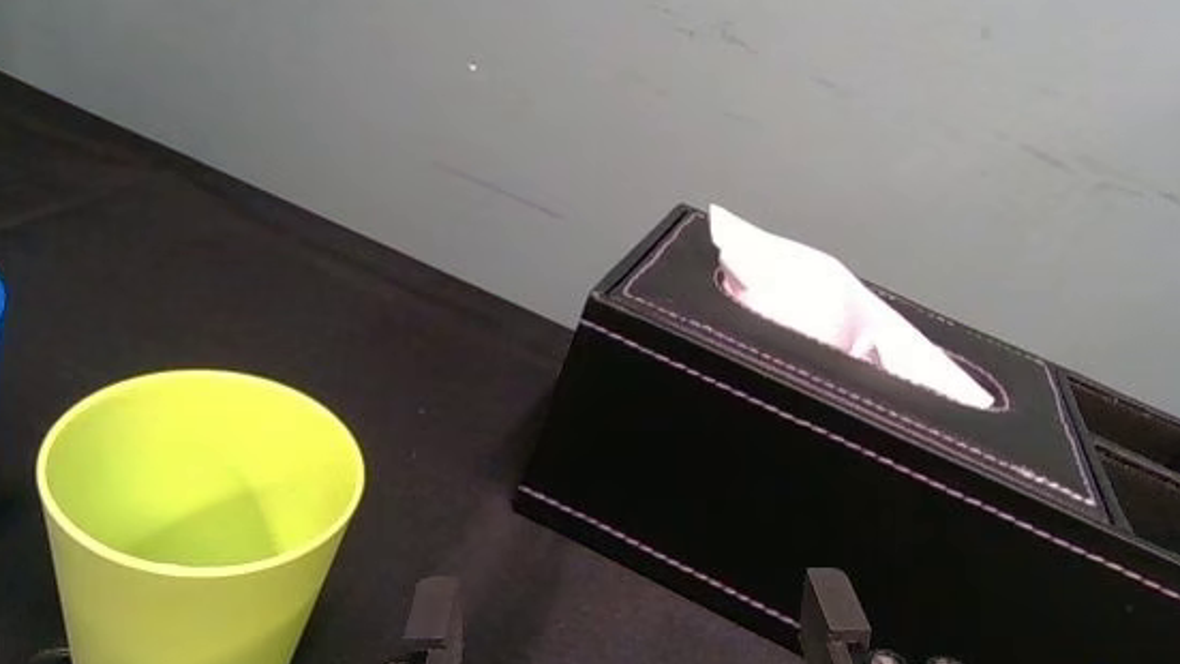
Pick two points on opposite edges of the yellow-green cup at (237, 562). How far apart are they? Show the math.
True size ~ 5.5 cm
Edge pixels: (61, 595), (339, 543)
Size in pixels = sqrt((339 - 61)**2 + (595 - 543)**2) = 283 px
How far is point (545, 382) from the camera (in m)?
0.40
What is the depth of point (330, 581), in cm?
26.4
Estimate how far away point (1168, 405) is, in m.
0.60
